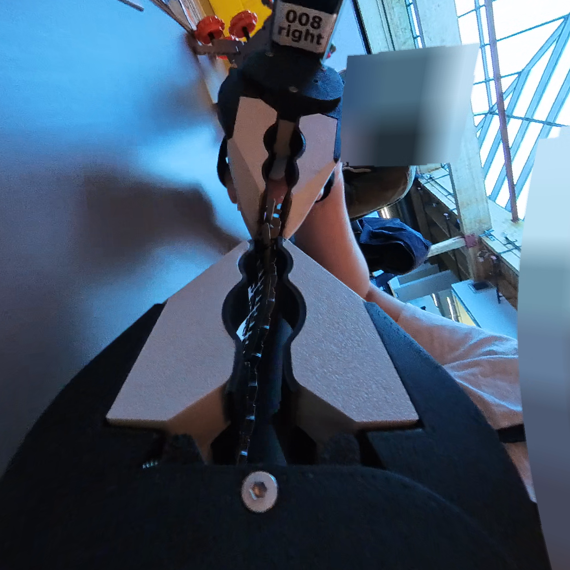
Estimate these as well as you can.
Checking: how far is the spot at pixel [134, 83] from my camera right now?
The spot at pixel [134, 83] sits about 208mm away.

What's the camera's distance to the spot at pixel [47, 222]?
Roughly 116mm.

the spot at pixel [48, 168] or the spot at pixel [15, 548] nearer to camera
I'd say the spot at pixel [15, 548].

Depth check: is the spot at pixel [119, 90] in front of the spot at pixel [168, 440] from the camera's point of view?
No.

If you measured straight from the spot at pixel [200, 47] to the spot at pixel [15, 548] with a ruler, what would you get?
approx 447mm

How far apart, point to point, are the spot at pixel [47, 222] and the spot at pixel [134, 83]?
It's about 148mm.

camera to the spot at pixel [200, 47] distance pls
Its depth is about 353mm.

